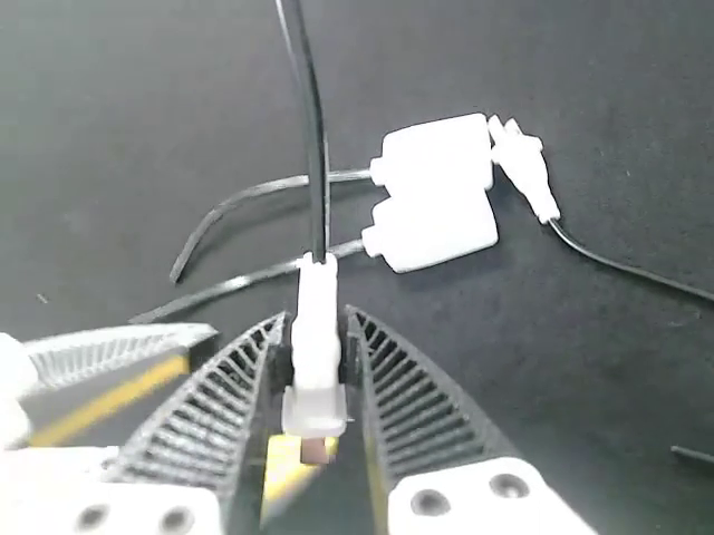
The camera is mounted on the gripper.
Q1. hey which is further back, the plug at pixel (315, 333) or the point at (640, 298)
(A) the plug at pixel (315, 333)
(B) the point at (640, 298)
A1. (B) the point at (640, 298)

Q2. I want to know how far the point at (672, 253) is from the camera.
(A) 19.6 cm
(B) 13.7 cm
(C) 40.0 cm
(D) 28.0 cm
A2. (A) 19.6 cm

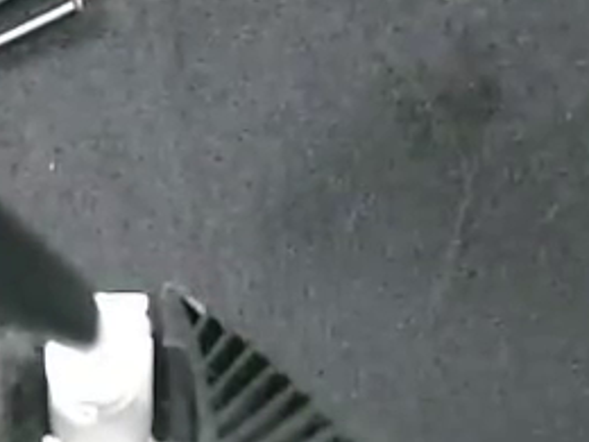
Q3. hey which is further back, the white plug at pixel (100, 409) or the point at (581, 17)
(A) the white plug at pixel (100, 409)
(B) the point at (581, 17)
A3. (B) the point at (581, 17)

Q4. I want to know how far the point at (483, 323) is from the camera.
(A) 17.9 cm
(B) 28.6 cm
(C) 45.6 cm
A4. (A) 17.9 cm

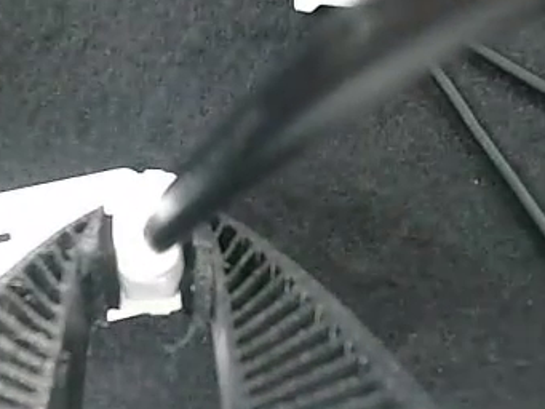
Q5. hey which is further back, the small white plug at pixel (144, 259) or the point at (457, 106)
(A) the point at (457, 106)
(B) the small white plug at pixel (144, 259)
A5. (A) the point at (457, 106)

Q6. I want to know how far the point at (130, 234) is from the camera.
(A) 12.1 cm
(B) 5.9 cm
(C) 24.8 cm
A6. (A) 12.1 cm

